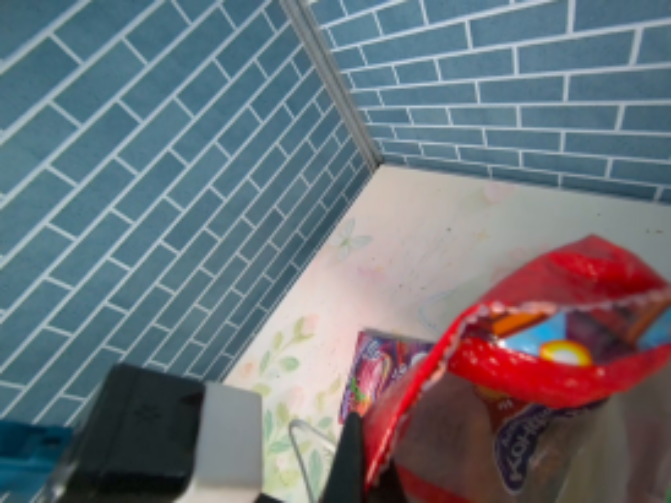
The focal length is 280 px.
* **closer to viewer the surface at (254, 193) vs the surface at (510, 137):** The surface at (510, 137).
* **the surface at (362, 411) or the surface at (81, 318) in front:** The surface at (362, 411).
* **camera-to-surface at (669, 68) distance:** 11 in.
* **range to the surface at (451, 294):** 18 in.
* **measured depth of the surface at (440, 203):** 23 in.
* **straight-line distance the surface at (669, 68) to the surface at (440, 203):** 13 in.
